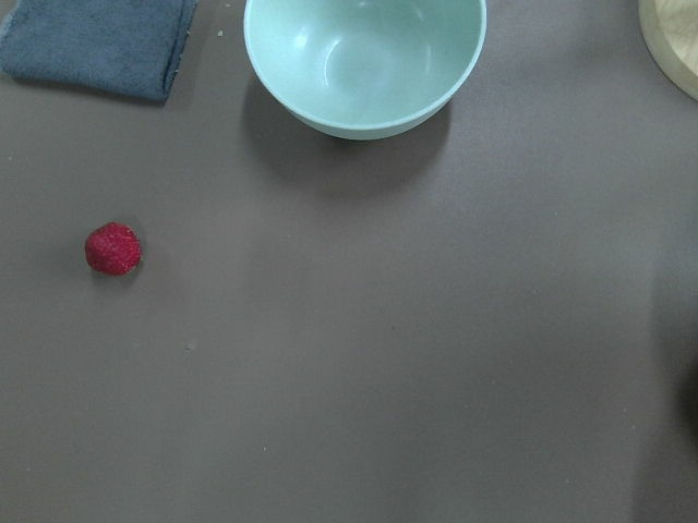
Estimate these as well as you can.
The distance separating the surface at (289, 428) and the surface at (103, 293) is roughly 14.6 centimeters.
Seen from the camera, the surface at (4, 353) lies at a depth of 31.7 centimeters.
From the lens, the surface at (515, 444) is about 29.1 centimeters away.
